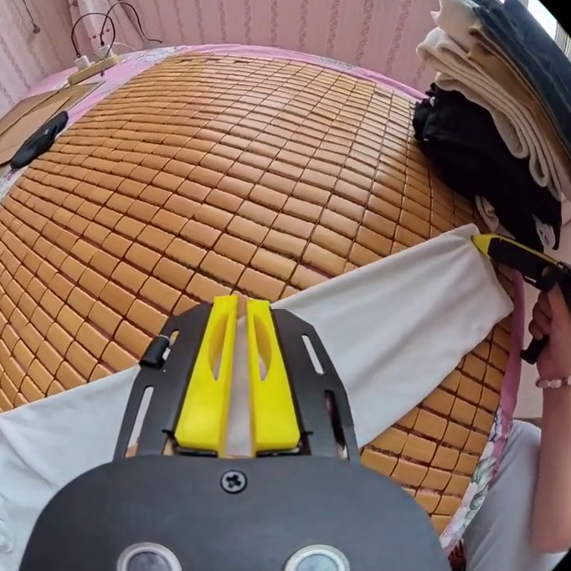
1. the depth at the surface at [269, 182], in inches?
11.2 in, roughly.
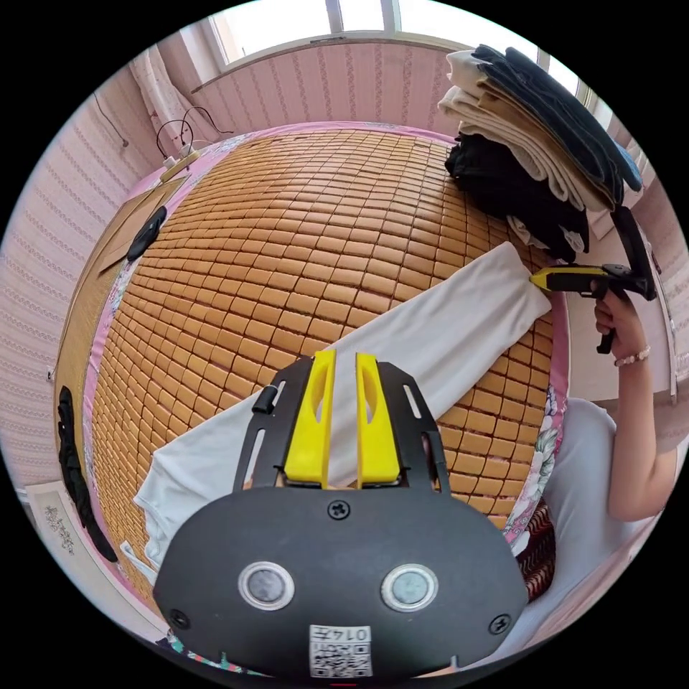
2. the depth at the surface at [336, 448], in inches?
8.7 in, roughly.
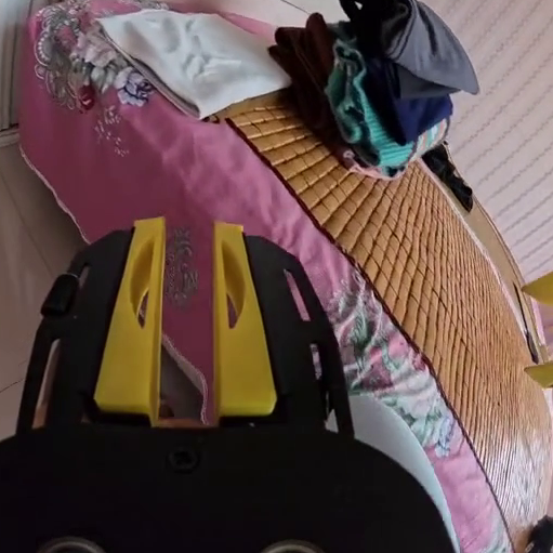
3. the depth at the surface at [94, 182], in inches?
15.7 in, roughly.
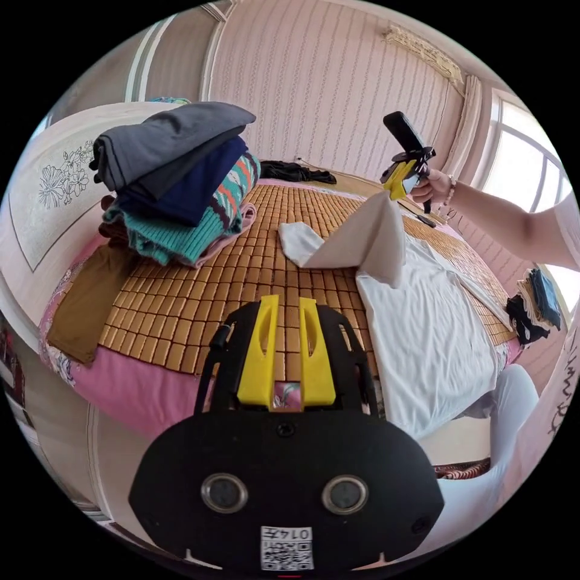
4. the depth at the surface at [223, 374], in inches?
2.6 in, roughly.
